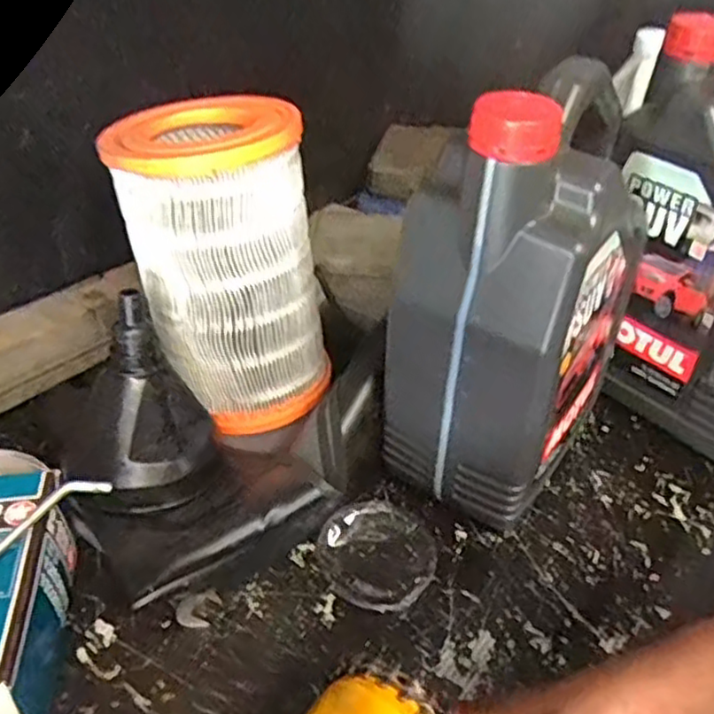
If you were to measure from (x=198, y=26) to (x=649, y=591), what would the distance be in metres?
0.71

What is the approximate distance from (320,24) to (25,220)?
0.49 m

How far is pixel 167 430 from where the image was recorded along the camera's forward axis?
55.2 centimetres

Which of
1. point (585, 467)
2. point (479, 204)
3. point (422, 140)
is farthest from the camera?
point (422, 140)

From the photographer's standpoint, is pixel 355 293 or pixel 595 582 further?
pixel 355 293

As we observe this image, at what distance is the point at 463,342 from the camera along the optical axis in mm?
494

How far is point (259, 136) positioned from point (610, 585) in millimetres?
447

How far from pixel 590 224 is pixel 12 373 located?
0.50 meters

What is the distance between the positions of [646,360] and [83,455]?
0.55 metres

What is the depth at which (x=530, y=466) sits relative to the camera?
539 mm

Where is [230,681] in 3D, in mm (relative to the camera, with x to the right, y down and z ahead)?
(-90, 231, 496)

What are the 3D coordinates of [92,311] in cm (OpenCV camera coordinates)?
(-26.5, -4.6, 69.8)

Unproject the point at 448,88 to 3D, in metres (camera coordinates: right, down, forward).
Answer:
(0.169, -0.494, 1.281)

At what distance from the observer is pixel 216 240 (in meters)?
0.55

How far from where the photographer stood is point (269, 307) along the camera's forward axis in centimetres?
59.1

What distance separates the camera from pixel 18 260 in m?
0.70

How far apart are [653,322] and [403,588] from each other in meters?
0.33

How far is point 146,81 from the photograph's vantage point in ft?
2.37

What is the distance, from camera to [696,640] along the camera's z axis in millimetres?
328

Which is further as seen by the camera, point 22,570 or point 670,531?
point 670,531

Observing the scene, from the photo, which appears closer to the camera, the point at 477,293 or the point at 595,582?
the point at 477,293

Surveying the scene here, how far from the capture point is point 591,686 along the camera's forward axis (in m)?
0.34

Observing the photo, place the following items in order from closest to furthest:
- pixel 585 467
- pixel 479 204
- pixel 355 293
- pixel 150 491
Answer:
1. pixel 479 204
2. pixel 150 491
3. pixel 585 467
4. pixel 355 293
